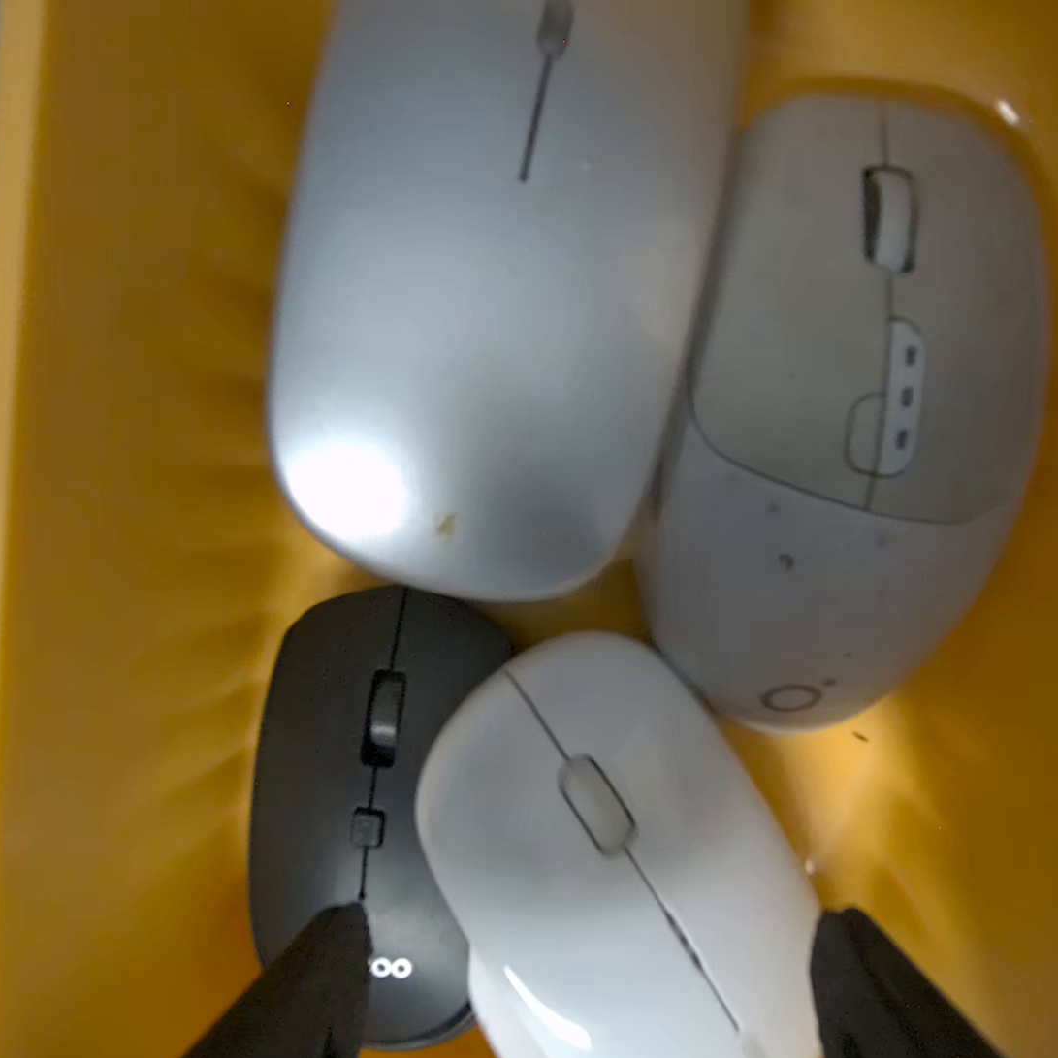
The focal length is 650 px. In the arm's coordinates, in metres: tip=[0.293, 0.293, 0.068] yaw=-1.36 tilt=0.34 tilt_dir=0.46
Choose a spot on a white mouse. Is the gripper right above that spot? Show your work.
White mouse: pixel (854, 442)
Spot straight below the gripper: (611, 867)
Error right in the image: about 0.038 m
Error up in the image: about 0.068 m
Image right, in the arm's axes = (cos(yaw), sin(yaw)) = (cos(-1.36), sin(-1.36)) = (0.209, -0.978)
Image up, in the arm's axes = (-sin(yaw), cos(yaw)) = (0.978, 0.209)
Move = error right * image right + error up * image up = 0.038 * (0.209, -0.978) + 0.068 * (0.978, 0.209) = (0.074, -0.023) m
Target = tip + move = (0.293, 0.293) + (0.074, -0.023) = (0.367, 0.270) m
Length of the move = sqrt(0.074^2 + (-0.023)^2) = 0.077 m
Lined up (within 0.02 m)? 0.077 >= 0.02, so no
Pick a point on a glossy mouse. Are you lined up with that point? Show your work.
Glossy mouse: pixel (519, 135)
Spot straight below the gripper: (611, 867)
Error right in the image: about -0.012 m
Error up in the image: about 0.104 m
Image right, in the arm's axes = (cos(yaw), sin(yaw)) = (cos(-1.36), sin(-1.36)) = (0.209, -0.978)
Image up, in the arm's axes = (-sin(yaw), cos(yaw)) = (0.978, 0.209)
Move = error right * image right + error up * image up = -0.012 * (0.209, -0.978) + 0.104 * (0.978, 0.209) = (0.099, 0.033) m
Target = tip + move = (0.293, 0.293) + (0.099, 0.033) = (0.392, 0.326) m
Length of the move = sqrt(0.099^2 + 0.033^2) = 0.104 m
Lined up (within 0.02 m)? 0.104 >= 0.02, so no
